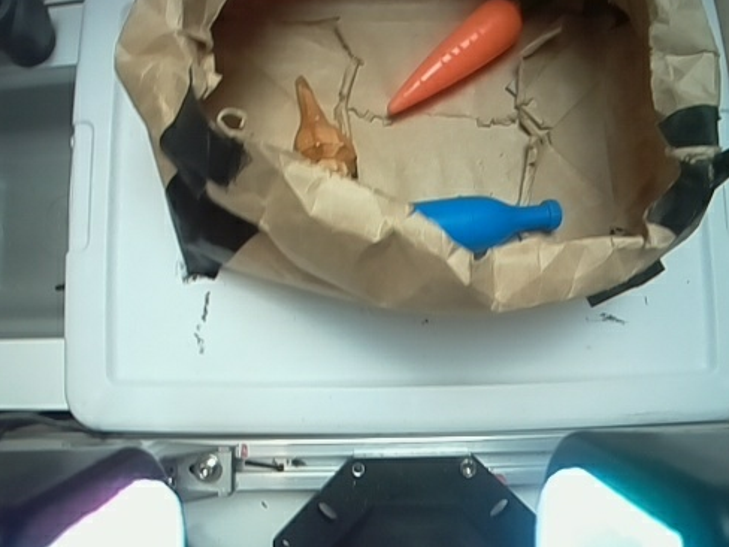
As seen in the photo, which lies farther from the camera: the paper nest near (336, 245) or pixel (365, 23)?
pixel (365, 23)
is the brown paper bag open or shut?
open
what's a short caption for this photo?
toy items in a taped paper bag
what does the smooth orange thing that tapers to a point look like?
a toy carrot
